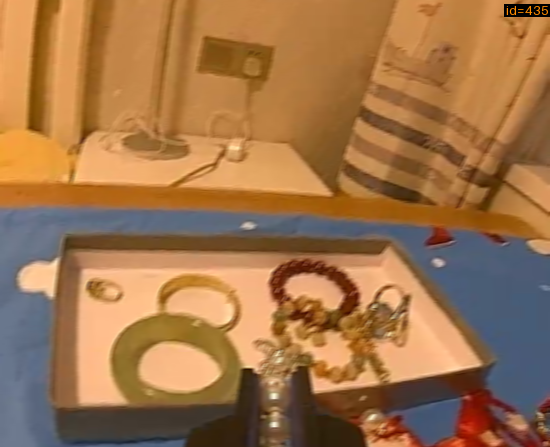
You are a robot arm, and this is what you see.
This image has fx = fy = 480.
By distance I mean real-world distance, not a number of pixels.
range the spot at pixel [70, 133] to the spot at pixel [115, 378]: 91.7 centimeters
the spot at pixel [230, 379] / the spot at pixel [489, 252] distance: 40.7 centimeters
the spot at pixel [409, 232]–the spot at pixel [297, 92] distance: 75.0 centimeters
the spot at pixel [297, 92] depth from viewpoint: 120.2 centimeters
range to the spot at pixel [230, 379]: 26.7 centimeters
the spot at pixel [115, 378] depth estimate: 25.3 centimeters
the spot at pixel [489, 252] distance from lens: 54.9 centimeters
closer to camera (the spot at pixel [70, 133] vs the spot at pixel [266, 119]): the spot at pixel [70, 133]
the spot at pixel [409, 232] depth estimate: 54.2 centimeters
